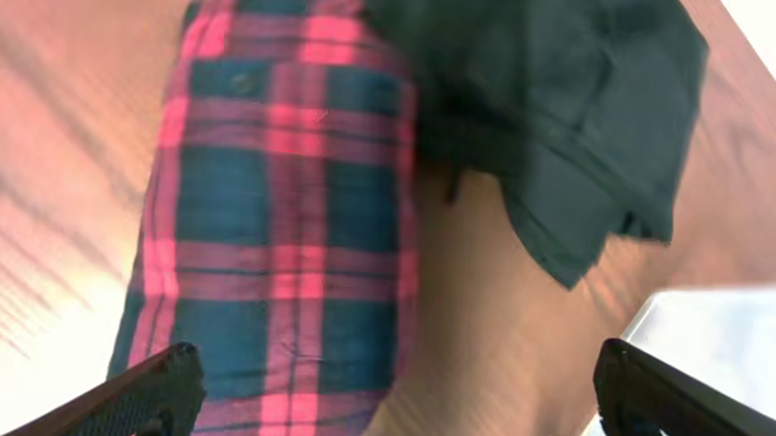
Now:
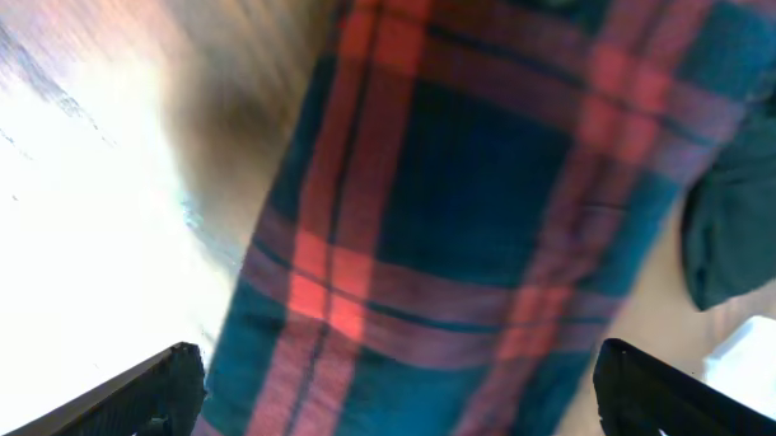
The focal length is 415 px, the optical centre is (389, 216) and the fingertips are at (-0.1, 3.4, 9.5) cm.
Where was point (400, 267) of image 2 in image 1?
[188, 242]
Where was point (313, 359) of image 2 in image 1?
[156, 316]
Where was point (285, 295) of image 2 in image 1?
[143, 284]
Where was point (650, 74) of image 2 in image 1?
[312, 110]
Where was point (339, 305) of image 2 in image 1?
[166, 278]
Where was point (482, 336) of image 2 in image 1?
[247, 278]
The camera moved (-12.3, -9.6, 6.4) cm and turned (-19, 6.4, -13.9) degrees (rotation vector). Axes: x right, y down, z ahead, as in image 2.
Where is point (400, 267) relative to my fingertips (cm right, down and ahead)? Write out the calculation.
Match in image 1: (188, 242)
Lens distortion: small
Without the rotation = (188, 242) rotated by (19, -6.4, 13.9) degrees = (131, 37)
Shift in x = 131 - 400 = -269 px
Pixels from centre = 131 - 389 = -258 px
Depth = (focal length * move right - pixels from centre * move ahead) / shift = (415 * (-12.3) - (-258) * 6.4) / (-269) = (-5104.5 - (-1651.2)) / (-269) = -3453.3 / (-269) = 12.8 cm
Right of the camera = (x - centre x) * depth / focal length = (400 - 389) * 12.8 / 415 = 0.3 cm
Down from the camera = (y - centre y) * depth / focal length = (267 - 216) * 12.8 / 415 = 1.6 cm
Offset = (right, down, depth) - fingertips = (0.3, 1.6, 12.8) - (-0.1, 3.4, 9.5) = (0.4, -1.8, 3.3) cm
If I closed now, would that point be between the fingertips? no
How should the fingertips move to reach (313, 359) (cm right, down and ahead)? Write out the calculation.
Match in image 1: (156, 316)
Lens distortion: small
Without the rotation = (156, 316) rotated by (19, -6.4, 13.9) degrees = (90, 111)
Shift in y = 111 - 359 = -248 px
Pixels from centre = 111 - 216 = -105 px
Depth = (focal length * move down - pixels from centre * move ahead) / shift = (415 * (-9.6) - (-105) * 6.4) / (-248) = (-3984 - (-672)) / (-248) = -3312 / (-248) = 13.4 cm
Right of the camera = (x - centre x) * depth / focal length = (313 - 389) * 13.4 / 415 = -2.5 cm
Down from the camera = (y - centre y) * depth / focal length = (359 - 216) * 13.4 / 415 = 4.6 cm
Offset = (right, down, depth) - fingertips = (-2.5, 4.6, 13.4) - (-0.1, 3.4, 9.5) = (-2.4, 1.2, 3.9) cm
If I closed now, would that point be between the fingertips? no
